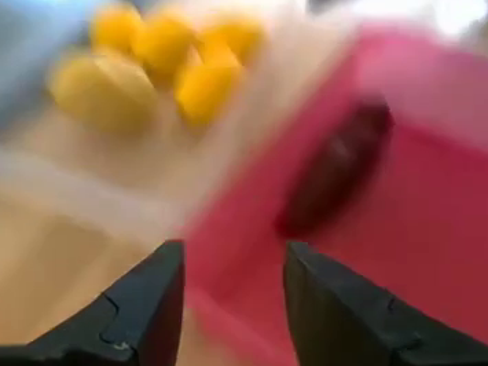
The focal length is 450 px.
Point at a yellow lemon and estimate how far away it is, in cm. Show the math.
Position in the image: (118, 22)
Edge pixels: (91, 24), (138, 30)
Size in the image = √((138 − 91)² + (30 − 24)²) = 47 px
Real size ≈ 4.4 cm
Depth = focal length × real size ÷ size in the image = 450 × 4.4 ÷ 47 = 42.1 cm
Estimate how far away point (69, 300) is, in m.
0.275
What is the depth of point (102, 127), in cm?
35.5
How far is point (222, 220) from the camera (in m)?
0.246
